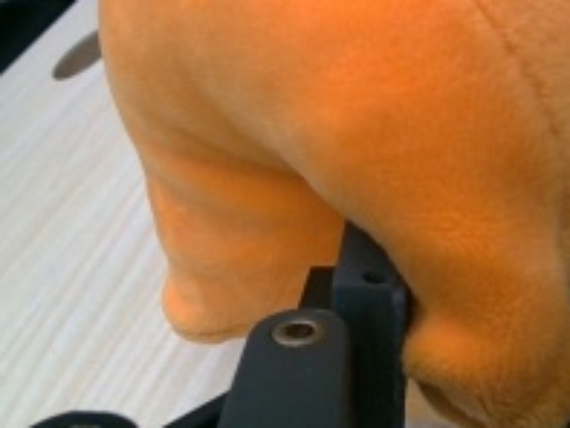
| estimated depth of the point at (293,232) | 0.103 m |
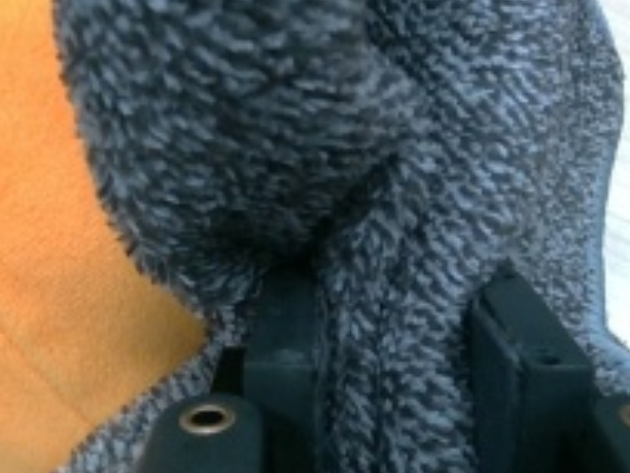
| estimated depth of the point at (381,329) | 0.087 m |
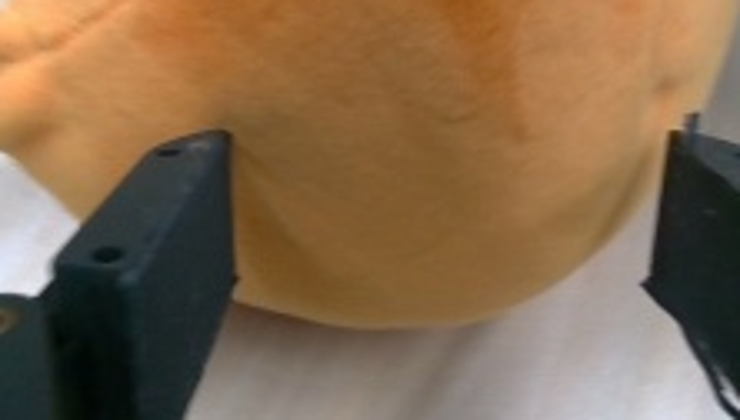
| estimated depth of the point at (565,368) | 0.159 m |
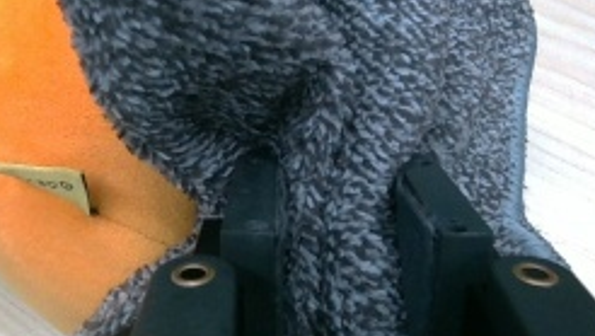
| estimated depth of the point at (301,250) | 0.086 m |
